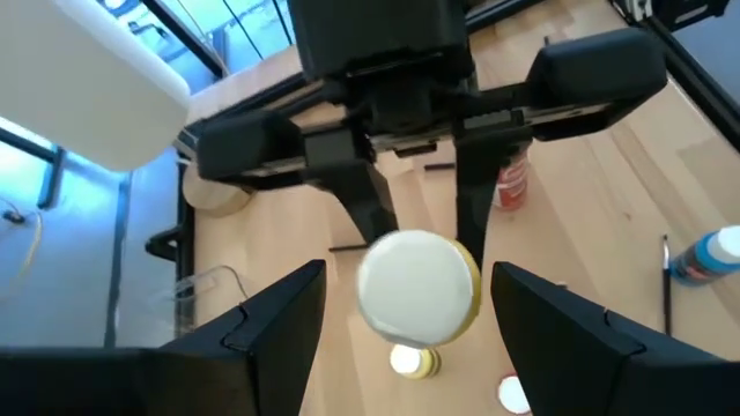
[request] Measure the width of the white cap at (417, 276) from the image.
[reply] approx. 2.7 cm
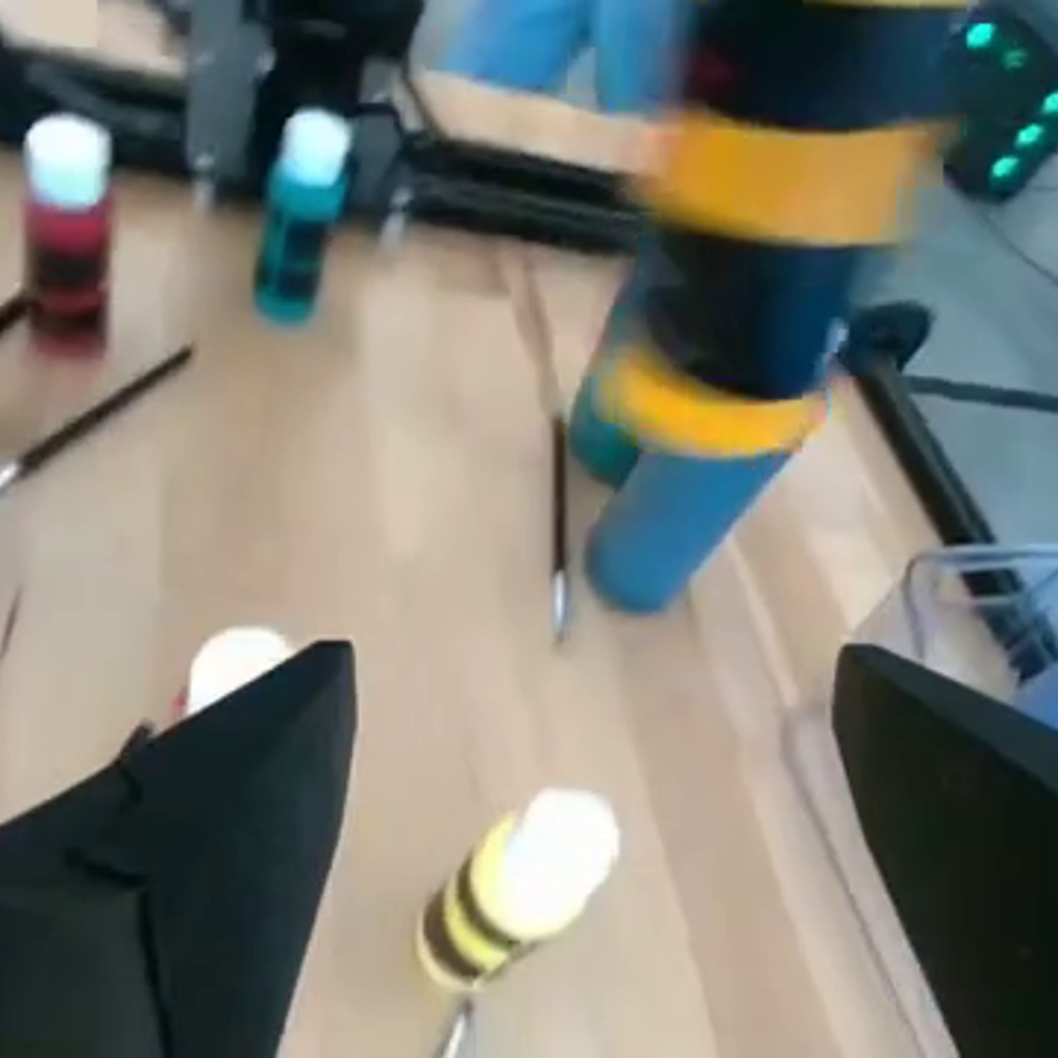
[request] Measure the width of the yellow striped bottle at (509, 897) from the image.
[reply] approx. 3.3 cm
